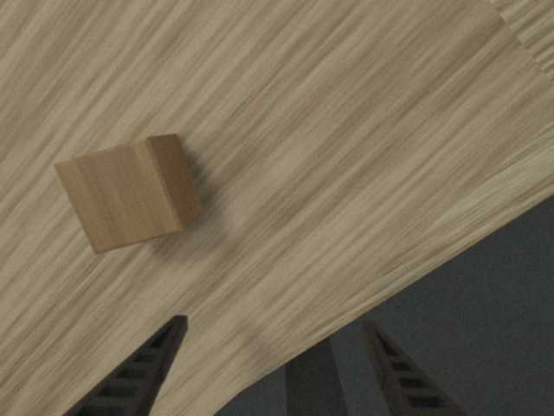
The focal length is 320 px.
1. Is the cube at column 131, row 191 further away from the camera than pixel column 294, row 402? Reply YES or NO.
NO
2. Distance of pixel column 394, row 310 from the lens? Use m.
roughly 1.067 m
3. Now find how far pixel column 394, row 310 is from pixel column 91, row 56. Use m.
roughly 1.111 m
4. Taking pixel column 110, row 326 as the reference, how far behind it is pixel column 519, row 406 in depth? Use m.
roughly 0.986 m
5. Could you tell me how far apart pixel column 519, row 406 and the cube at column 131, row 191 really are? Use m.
roughly 1.571 m
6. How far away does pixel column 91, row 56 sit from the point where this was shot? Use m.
roughly 0.145 m
